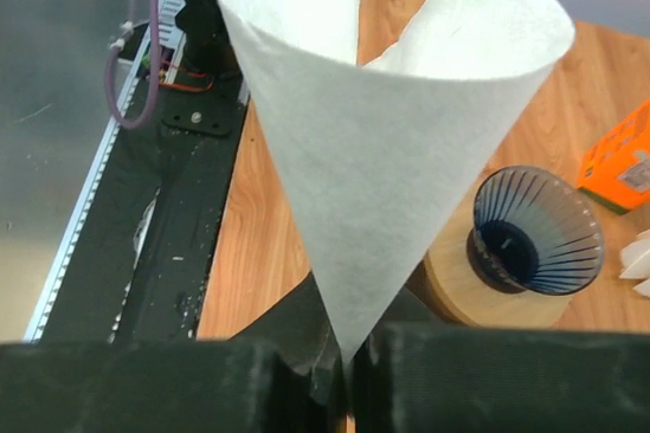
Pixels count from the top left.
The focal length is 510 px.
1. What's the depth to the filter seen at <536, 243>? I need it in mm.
Roughly 391 mm
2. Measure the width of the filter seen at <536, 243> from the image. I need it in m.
Roughly 0.09 m
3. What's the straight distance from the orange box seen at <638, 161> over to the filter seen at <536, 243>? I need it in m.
Roughly 0.24 m
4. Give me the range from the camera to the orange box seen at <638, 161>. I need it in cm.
Roughly 55 cm
